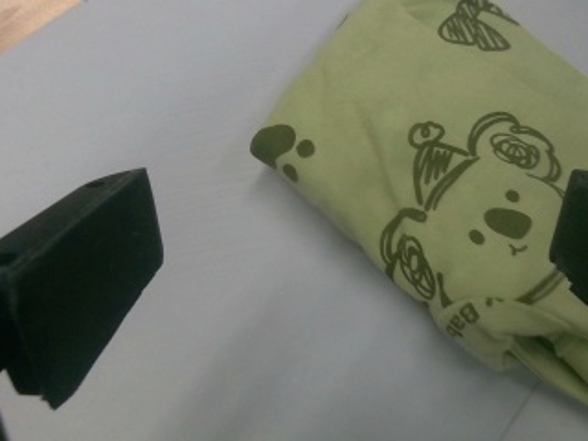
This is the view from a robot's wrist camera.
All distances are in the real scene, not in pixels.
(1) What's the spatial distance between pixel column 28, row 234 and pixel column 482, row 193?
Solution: 13.8 centimetres
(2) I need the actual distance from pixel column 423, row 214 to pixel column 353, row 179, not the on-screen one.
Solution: 2.9 centimetres
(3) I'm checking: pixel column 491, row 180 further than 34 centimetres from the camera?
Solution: nope
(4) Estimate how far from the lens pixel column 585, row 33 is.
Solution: 20.5 centimetres
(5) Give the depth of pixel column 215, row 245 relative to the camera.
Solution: 17.8 centimetres
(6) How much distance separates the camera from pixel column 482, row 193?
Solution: 14.5 centimetres
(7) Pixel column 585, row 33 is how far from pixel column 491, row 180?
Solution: 13.6 centimetres
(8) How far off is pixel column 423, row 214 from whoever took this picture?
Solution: 14.4 centimetres
